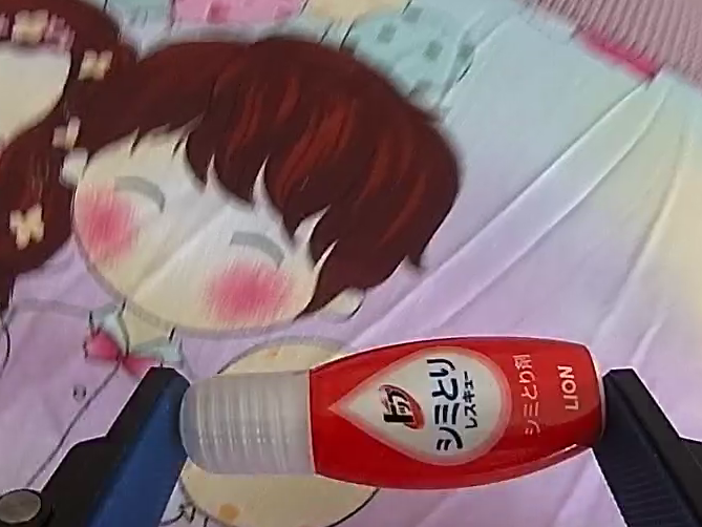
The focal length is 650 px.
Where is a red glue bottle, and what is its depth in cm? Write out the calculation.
Pixel: (485, 408)
Endpoints: (386, 346), (397, 487)
Span in the image = sqrt((397 - 386)^2 + (487 - 346)^2) = 141 px
True span: about 2.4 cm
Depth = focal length * true span / span in the image = 650 * 2.4 / 141 = 11.1 cm
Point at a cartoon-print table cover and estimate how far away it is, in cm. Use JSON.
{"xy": [88, 125], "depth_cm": 22.4}
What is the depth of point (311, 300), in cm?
20.6
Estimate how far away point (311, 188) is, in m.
0.228
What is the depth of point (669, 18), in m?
0.383
